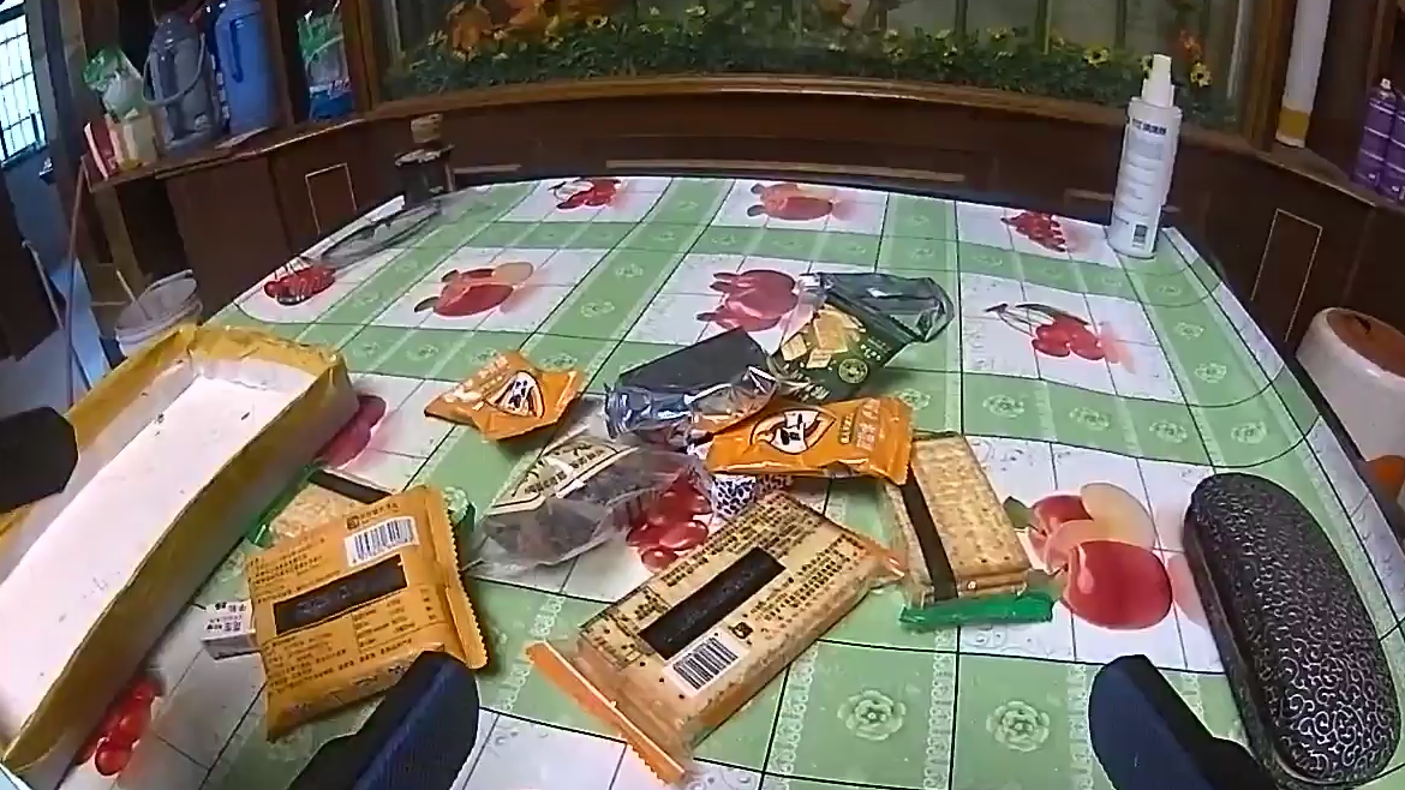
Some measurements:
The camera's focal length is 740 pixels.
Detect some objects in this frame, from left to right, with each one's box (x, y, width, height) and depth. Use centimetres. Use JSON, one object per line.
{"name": "small white box", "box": [201, 599, 56, 59], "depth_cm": 23.6}
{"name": "cracker package", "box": [247, 485, 241, 253], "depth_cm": 23.3}
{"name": "cracker package", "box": [247, 467, 140, 80], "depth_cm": 29.5}
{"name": "orange snack package", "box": [425, 351, 159, 90], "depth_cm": 36.0}
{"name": "clear plastic snack bag", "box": [471, 432, 235, 139], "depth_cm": 27.6}
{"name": "cracker package", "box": [527, 492, 368, 291], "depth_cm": 23.4}
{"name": "orange snack package", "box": [706, 396, 207, 89], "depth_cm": 31.4}
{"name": "cracker package", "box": [886, 436, 166, 190], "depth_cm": 27.1}
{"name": "white spray bottle", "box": [1107, 54, 75, 204], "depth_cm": 50.3}

